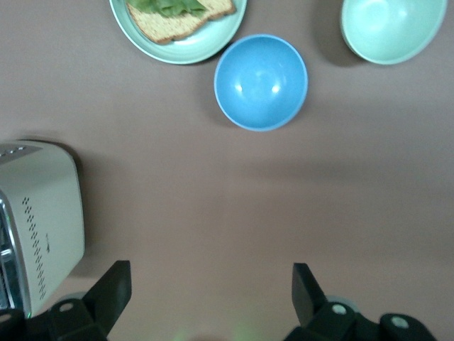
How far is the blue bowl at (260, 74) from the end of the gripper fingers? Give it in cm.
~35.9 cm

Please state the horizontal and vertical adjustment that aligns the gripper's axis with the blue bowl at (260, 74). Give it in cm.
right by 6.0 cm, up by 19.6 cm

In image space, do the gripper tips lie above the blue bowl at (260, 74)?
no

